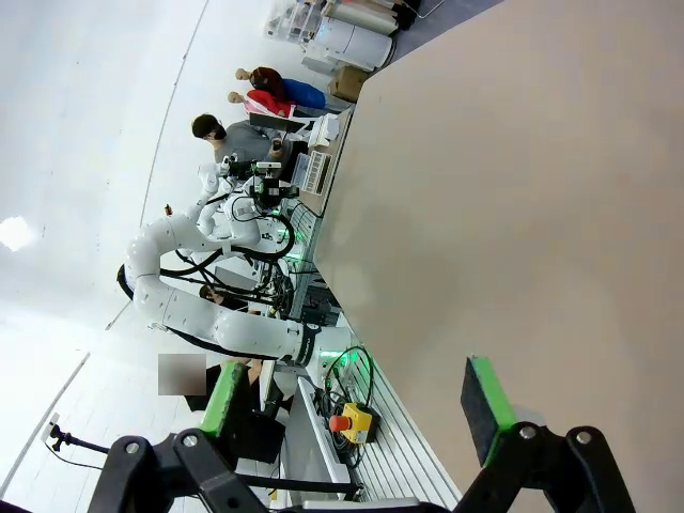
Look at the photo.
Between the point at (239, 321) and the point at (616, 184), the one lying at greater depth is the point at (239, 321).
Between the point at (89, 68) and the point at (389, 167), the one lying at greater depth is the point at (89, 68).
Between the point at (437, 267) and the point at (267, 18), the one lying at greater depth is the point at (267, 18).
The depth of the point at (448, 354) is 17.1 in.
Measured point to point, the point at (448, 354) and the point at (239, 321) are 27.3 in apart.
